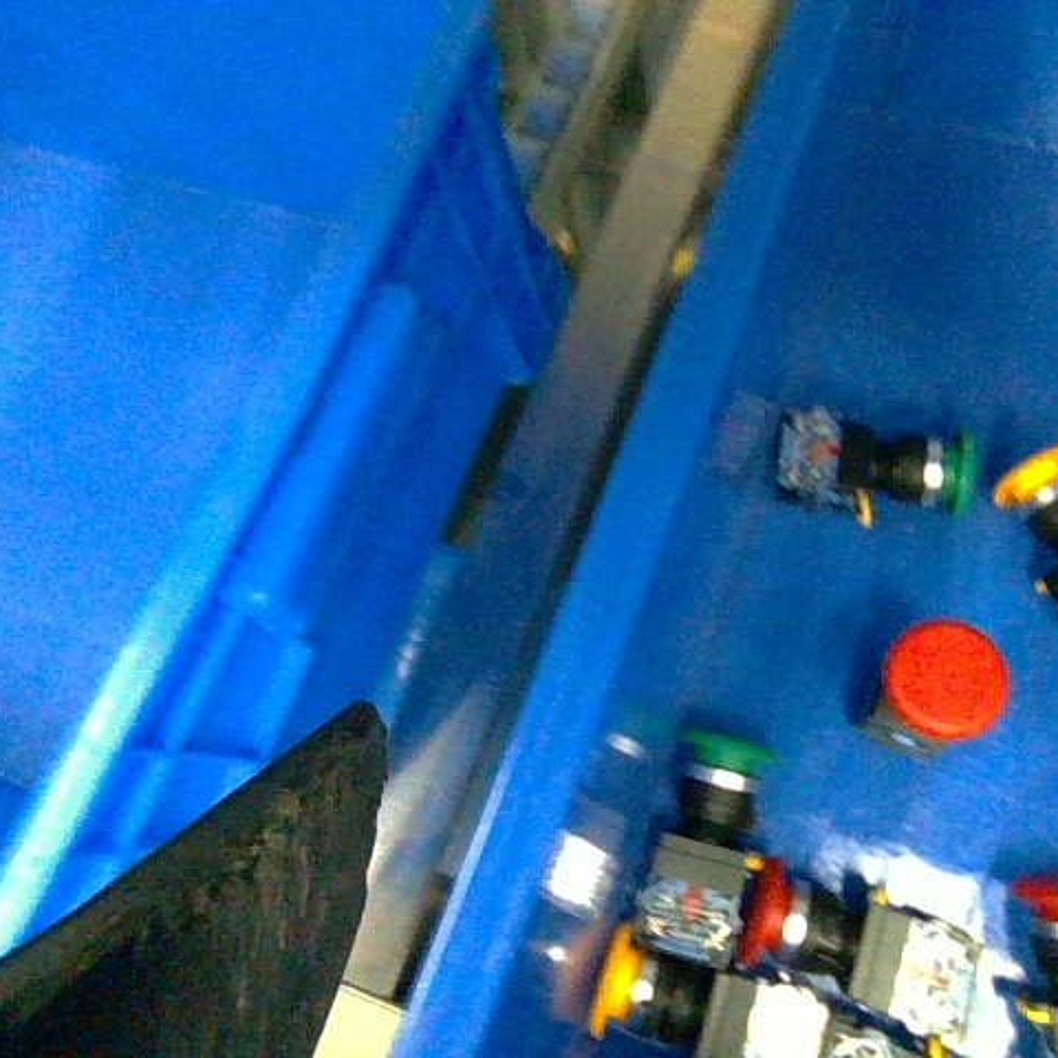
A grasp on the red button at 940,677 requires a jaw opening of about 36 mm.
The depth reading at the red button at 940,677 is 262 mm.
